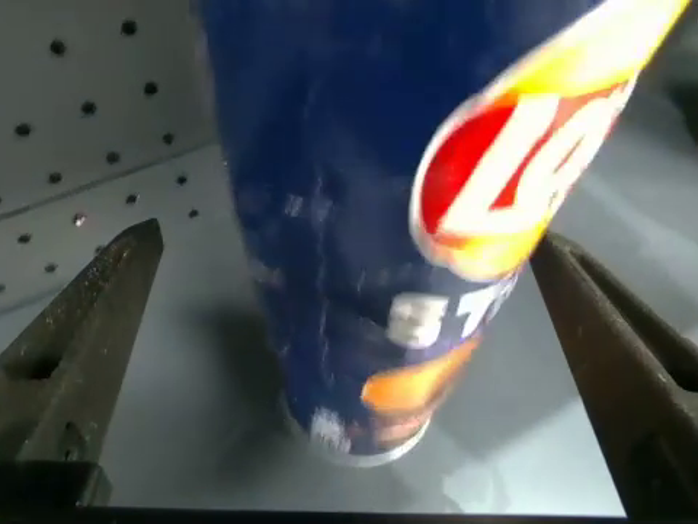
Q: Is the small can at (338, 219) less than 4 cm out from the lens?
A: no
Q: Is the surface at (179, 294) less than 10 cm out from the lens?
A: no
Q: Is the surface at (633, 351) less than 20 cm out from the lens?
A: yes
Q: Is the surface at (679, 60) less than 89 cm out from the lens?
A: yes
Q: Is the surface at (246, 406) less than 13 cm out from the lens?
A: no
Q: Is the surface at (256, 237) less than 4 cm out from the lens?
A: no
